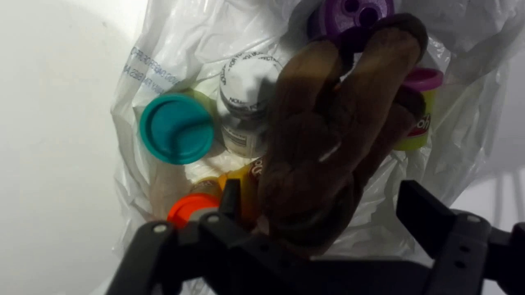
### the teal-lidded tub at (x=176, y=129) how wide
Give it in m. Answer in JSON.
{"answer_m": 0.051}

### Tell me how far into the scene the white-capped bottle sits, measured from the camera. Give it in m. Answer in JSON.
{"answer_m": 0.203}

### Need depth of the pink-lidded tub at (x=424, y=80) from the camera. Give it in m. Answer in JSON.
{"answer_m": 0.209}

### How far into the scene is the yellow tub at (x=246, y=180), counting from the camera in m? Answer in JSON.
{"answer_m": 0.242}

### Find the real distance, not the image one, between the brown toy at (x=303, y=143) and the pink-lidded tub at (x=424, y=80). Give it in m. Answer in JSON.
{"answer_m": 0.118}

